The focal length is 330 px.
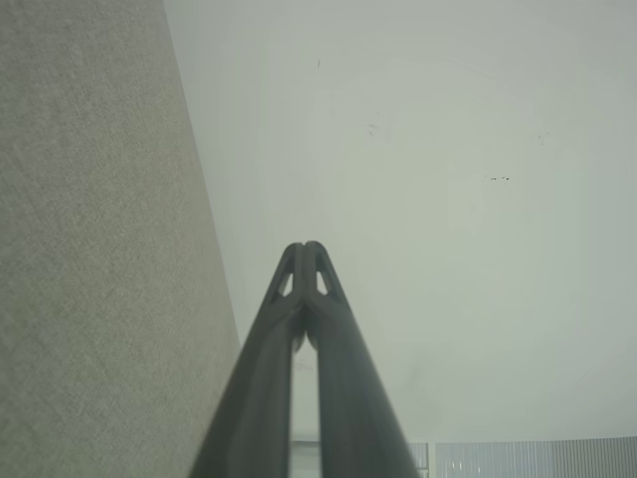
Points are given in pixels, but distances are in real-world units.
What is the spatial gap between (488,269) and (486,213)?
0.159 m

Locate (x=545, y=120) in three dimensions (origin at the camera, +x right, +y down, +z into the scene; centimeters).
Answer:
(40.5, -21.3, 56.4)

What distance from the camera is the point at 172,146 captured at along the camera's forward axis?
321 mm

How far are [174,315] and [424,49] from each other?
0.523 metres

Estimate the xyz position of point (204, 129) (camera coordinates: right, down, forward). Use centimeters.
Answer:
(-20.4, -19.6, 57.0)

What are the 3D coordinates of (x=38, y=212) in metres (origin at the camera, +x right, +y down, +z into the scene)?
(-0.141, -0.013, 0.159)

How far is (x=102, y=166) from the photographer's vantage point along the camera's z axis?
20.7cm

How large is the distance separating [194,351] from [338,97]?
1.461 feet

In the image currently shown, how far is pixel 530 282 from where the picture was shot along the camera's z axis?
0.779 meters

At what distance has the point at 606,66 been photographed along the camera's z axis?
0.507 m

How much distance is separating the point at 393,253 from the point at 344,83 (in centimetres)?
37.9

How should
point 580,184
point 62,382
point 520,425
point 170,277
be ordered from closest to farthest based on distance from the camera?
point 62,382 < point 170,277 < point 580,184 < point 520,425

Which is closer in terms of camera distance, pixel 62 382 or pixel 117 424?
pixel 62 382

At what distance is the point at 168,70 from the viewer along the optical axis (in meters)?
0.327

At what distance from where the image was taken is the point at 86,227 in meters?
0.193

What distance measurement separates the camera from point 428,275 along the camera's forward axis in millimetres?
776

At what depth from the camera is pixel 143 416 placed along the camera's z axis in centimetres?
25.4

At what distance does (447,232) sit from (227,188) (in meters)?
0.471

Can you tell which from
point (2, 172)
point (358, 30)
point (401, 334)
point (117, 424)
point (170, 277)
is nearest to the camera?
point (2, 172)

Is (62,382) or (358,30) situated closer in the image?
(62,382)

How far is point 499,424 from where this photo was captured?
1.053 meters

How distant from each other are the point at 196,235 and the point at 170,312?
105 millimetres

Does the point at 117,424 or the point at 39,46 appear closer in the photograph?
the point at 39,46
